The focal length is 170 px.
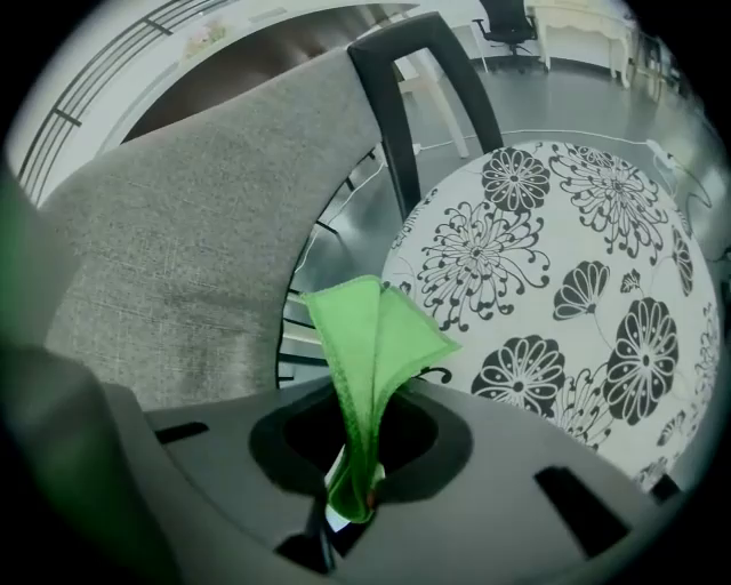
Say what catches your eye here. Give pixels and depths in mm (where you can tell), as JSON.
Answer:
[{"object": "cloth", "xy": [366, 343], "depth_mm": 99}, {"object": "seat", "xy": [548, 263]}]

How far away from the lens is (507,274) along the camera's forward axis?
0.387 ft

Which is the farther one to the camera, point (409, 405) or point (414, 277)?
point (414, 277)

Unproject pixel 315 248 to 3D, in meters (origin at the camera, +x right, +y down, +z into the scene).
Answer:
(-0.315, -0.271, 1.092)

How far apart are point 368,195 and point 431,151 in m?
0.469

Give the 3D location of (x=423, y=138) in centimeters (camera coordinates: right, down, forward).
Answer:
(39.3, -100.3, 89.5)

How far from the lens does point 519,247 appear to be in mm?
118

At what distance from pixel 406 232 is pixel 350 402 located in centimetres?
17.5

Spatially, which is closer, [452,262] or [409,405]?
[409,405]

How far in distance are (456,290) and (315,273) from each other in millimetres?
946

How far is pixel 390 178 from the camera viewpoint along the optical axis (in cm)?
93.2

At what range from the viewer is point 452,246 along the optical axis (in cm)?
15.2

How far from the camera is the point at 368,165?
1.124 m

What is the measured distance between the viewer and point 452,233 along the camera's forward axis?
155 millimetres

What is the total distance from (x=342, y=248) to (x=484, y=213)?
0.858 meters

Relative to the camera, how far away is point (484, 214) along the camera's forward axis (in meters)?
0.141

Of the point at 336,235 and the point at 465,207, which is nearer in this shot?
the point at 465,207

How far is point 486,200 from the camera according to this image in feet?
0.466
